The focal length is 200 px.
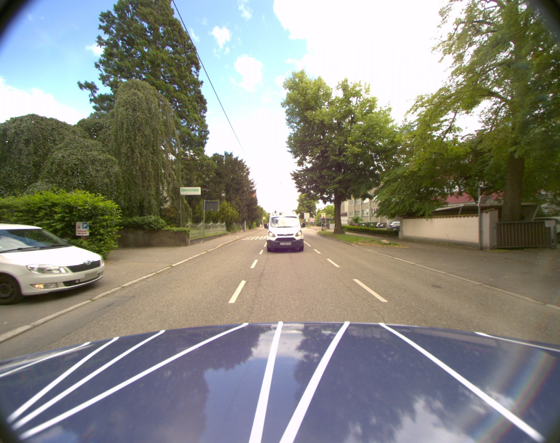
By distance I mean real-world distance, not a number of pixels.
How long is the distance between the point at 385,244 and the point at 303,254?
5.78 metres

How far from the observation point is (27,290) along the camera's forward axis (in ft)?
12.2

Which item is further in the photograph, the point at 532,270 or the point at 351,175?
the point at 351,175

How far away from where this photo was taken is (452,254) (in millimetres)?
9335

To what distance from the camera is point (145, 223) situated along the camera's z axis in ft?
38.6

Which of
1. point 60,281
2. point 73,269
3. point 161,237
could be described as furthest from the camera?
point 161,237

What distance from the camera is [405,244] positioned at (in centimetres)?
1333

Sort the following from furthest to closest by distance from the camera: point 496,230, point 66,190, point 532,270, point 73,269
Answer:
1. point 496,230
2. point 66,190
3. point 532,270
4. point 73,269

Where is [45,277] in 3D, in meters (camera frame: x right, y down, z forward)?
(-4.79, 1.08, 3.99)

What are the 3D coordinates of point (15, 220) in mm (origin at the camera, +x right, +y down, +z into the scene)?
(-9166, -95, 6783)

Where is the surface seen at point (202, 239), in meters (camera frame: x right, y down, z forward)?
(-6.01, 1.18, 15.06)

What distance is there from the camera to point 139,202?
10503 millimetres

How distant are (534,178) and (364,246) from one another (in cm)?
982

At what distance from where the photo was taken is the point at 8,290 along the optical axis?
12.0 feet

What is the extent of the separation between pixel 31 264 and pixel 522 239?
17042 mm

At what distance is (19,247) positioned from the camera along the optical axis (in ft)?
16.1

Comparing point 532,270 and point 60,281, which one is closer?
point 60,281

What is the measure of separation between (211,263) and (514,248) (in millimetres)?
13889

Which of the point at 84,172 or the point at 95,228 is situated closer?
the point at 95,228

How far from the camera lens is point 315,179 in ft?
61.4

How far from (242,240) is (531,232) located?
60.4 feet

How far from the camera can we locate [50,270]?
399cm

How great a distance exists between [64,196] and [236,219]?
16.9 meters
